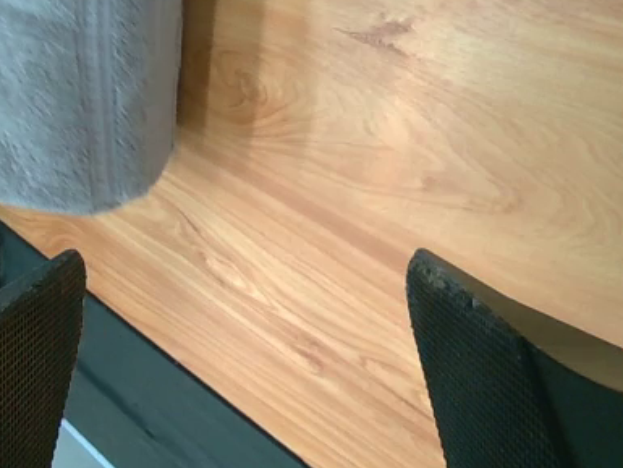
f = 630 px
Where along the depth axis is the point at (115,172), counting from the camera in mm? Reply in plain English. Estimated at 241 mm.
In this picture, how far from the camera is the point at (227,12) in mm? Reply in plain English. That's 243 mm.
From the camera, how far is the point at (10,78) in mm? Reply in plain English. 217 mm, roughly.
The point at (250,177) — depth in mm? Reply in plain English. Somewhere near 266 mm.
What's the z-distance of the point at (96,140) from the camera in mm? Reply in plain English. Maybe 231 mm.
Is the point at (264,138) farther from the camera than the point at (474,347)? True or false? True
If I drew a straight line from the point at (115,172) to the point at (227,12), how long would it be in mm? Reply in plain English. Close to 78 mm.
